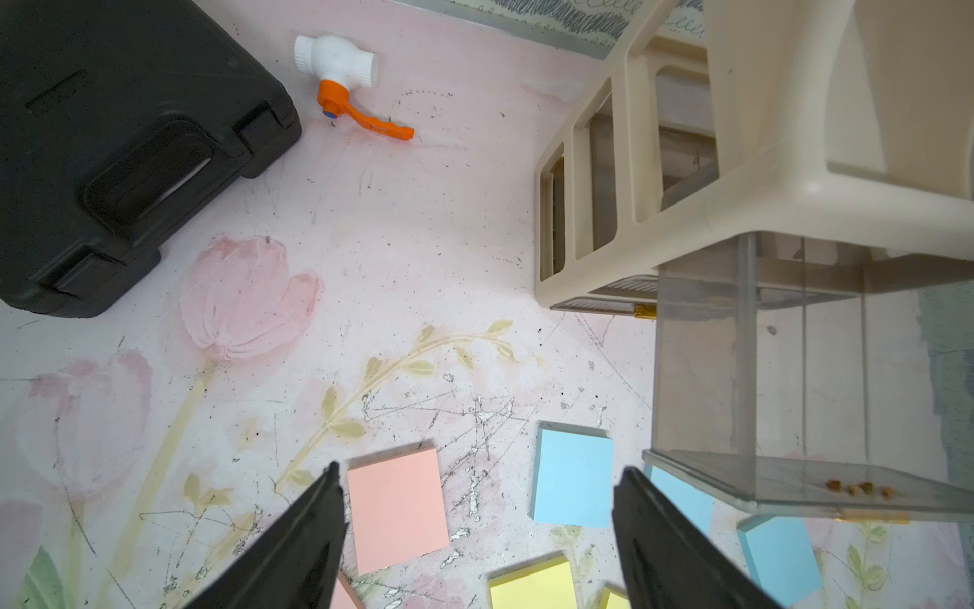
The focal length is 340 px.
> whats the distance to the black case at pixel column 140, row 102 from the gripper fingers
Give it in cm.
roughly 34.8cm
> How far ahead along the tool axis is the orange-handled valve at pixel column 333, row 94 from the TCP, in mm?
roughly 309mm
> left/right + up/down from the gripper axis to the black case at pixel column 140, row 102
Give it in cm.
25.1cm left, then 9.4cm up
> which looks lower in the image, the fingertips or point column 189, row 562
point column 189, row 562
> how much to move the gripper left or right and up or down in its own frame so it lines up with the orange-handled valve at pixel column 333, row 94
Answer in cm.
14.0cm left, then 10.2cm up
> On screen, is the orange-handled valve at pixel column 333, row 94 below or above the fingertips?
above
